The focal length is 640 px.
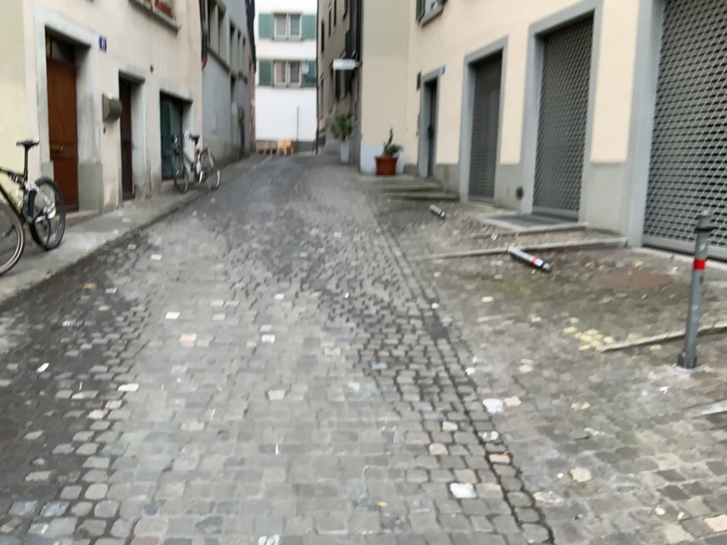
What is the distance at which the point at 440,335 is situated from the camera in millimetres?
4150

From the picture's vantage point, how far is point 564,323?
424cm

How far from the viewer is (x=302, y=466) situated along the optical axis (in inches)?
101

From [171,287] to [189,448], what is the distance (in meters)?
2.51

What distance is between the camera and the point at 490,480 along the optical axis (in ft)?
8.33

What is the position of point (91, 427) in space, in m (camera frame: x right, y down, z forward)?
(-1.19, 0.68, 2.80)

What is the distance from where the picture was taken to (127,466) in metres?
2.51

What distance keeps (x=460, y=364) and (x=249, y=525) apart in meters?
1.79

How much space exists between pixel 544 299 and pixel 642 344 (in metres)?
1.05

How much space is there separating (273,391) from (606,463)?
158 cm

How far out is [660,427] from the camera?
2920 millimetres

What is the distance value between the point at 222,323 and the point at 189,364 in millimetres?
699

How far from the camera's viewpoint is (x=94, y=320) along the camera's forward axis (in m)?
4.19

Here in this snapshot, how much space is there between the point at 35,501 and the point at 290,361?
157cm

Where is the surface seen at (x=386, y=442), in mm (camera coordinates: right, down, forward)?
(100, 743, 2794)

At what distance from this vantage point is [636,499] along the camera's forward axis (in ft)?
7.94

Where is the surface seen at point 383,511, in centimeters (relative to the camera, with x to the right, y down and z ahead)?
(7, 86, 232)

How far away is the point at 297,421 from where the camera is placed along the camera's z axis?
9.64ft
